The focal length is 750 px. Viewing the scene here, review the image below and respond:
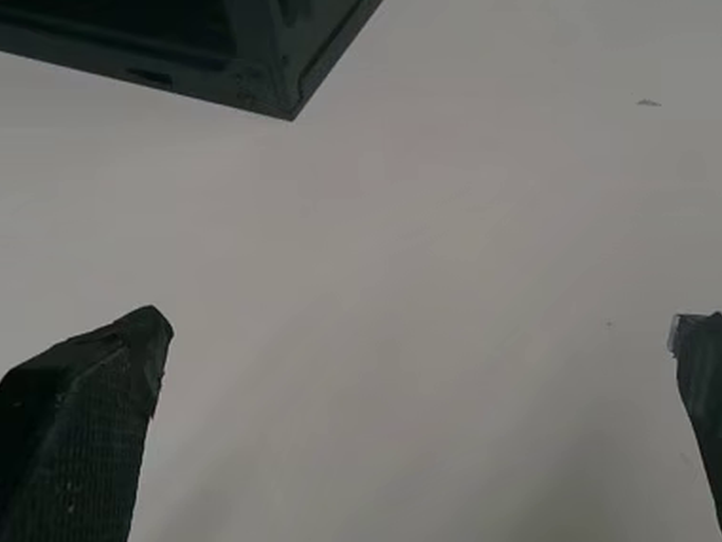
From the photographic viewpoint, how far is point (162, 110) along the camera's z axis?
0.248 metres

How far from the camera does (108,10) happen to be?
0.260 meters

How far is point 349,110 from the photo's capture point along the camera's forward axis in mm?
240

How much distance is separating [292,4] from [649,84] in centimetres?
11.2

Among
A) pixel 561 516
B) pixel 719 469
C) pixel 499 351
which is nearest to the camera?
pixel 719 469

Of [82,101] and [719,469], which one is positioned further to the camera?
[82,101]

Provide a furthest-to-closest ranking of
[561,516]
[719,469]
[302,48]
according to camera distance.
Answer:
[302,48], [561,516], [719,469]

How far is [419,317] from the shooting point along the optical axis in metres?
0.182

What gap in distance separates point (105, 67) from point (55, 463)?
0.222 m

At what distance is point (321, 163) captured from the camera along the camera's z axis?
0.226m

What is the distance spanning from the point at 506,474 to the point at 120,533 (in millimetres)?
85

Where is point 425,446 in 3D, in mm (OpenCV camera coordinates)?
(14, 37, 157)

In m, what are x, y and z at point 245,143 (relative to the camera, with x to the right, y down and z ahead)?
(-0.036, -0.040, 0.234)

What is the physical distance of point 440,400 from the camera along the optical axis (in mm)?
164

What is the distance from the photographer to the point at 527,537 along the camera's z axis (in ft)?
0.443

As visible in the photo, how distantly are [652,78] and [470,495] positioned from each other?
153mm

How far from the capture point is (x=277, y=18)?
21.7 centimetres

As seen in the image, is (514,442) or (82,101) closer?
(514,442)

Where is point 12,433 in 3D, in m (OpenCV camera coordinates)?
(-0.032, 0.015, 0.067)

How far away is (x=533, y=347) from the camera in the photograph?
17.0cm

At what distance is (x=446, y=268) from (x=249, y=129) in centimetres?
8.6

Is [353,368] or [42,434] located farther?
[353,368]

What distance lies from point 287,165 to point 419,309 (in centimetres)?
7.0
